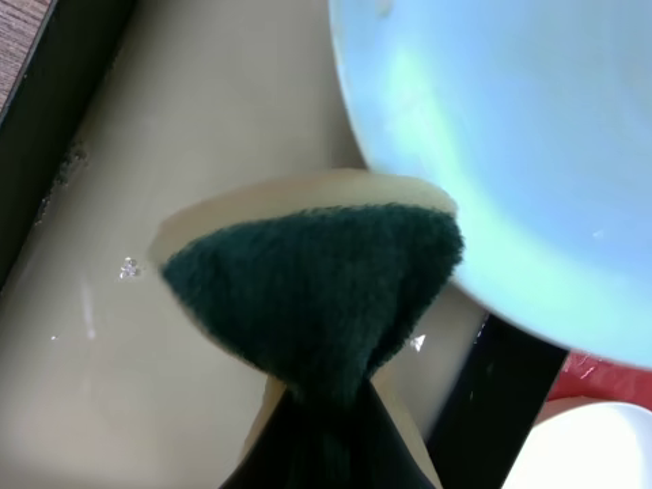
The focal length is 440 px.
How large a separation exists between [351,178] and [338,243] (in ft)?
0.275

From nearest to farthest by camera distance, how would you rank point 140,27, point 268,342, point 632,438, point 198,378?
point 268,342
point 140,27
point 198,378
point 632,438

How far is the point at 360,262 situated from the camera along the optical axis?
76mm

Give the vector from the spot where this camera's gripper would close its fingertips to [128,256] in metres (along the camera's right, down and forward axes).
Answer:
(-0.063, -0.030, 0.046)

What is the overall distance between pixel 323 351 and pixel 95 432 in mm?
114

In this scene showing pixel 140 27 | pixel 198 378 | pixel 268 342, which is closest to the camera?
pixel 268 342

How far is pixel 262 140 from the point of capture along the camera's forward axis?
148 mm

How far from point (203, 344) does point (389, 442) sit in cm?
10.3

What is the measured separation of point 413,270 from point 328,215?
0.74 inches

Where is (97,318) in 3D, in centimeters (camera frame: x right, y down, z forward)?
(-7.3, 2.4, 14.1)

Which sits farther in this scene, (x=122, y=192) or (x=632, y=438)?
(x=632, y=438)

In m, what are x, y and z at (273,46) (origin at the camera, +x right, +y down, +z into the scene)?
(-0.017, -0.064, 0.143)

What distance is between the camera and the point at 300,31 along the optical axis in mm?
145

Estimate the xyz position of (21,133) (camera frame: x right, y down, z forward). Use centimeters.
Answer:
(-6.8, -2.5, 9.9)

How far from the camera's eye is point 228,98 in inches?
5.58

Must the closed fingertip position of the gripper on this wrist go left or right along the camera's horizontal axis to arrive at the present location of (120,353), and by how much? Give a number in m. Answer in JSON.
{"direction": "left", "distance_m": 0.068}

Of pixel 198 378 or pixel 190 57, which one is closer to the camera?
pixel 190 57

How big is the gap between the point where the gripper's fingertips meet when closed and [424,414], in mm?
111

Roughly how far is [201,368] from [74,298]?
0.048 m

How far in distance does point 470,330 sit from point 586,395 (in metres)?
0.093

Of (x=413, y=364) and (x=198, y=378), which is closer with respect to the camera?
(x=198, y=378)

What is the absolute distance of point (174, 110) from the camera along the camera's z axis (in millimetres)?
137

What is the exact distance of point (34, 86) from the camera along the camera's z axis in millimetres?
95

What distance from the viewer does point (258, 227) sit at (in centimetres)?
7.5

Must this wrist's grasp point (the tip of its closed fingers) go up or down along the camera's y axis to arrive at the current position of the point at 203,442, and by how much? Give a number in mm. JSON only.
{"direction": "down", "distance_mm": 38}

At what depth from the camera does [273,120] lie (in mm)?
148

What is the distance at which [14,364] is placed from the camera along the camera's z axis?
134 millimetres
